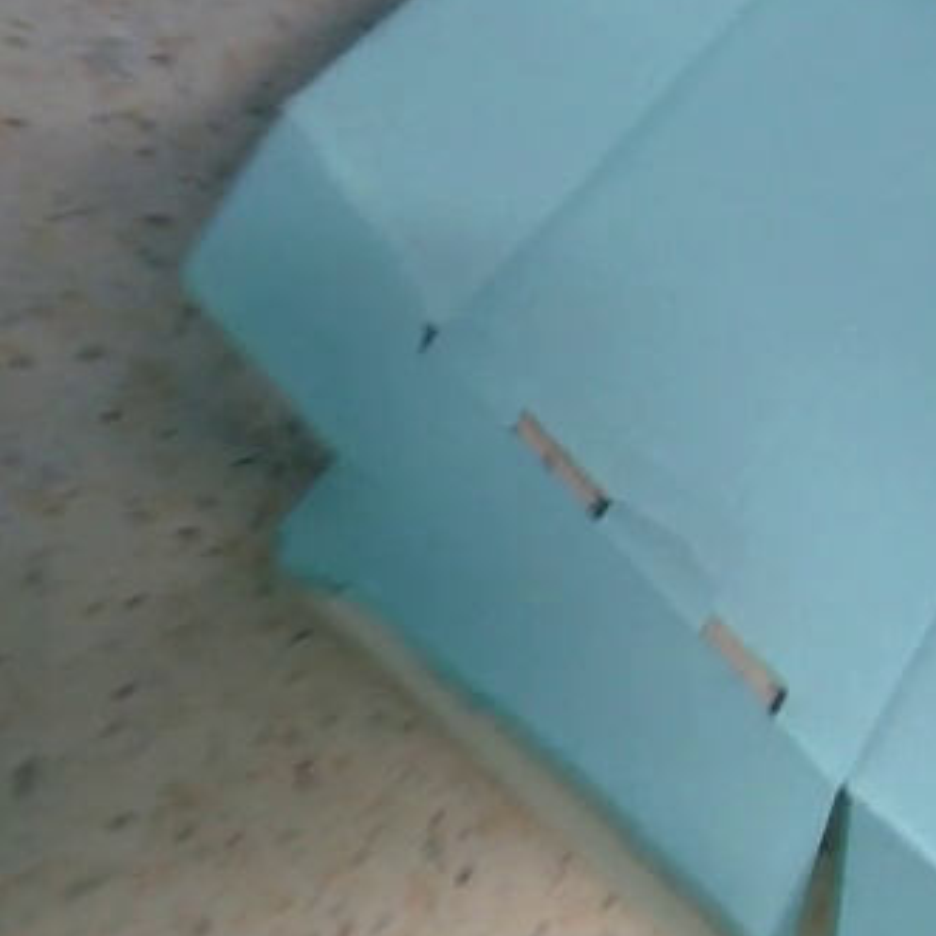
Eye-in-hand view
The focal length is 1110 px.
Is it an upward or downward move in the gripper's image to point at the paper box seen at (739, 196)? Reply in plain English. Aiming the end effector at the paper box requires, in the camera image, a move up.
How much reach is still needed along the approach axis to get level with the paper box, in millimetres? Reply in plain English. The approach-axis offset between the TCP and the paper box is 127mm.
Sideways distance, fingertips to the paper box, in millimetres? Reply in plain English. Measured sideways from the fingers, the position of the paper box is 51mm to the right.
